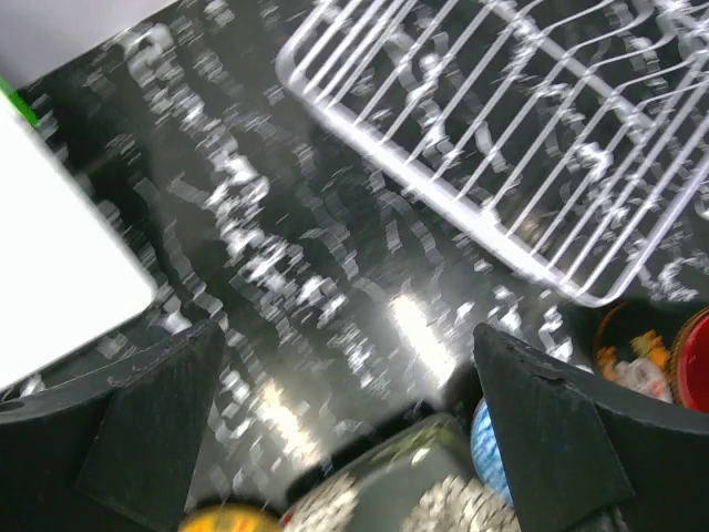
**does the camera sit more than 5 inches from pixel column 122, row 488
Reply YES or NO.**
NO

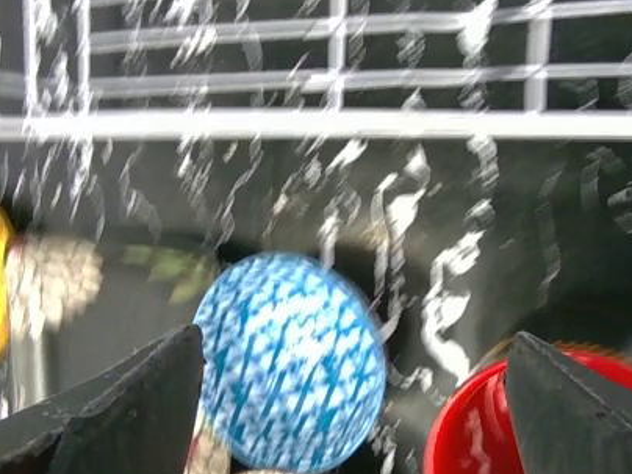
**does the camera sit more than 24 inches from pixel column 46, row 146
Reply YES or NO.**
NO

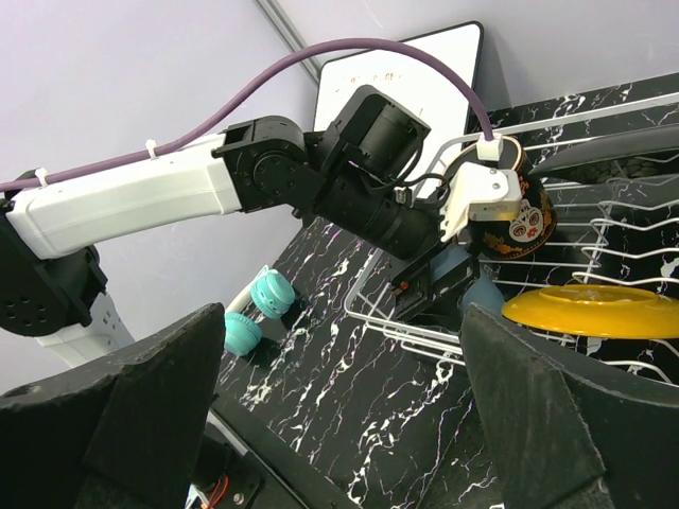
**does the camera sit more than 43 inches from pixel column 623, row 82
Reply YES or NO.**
NO

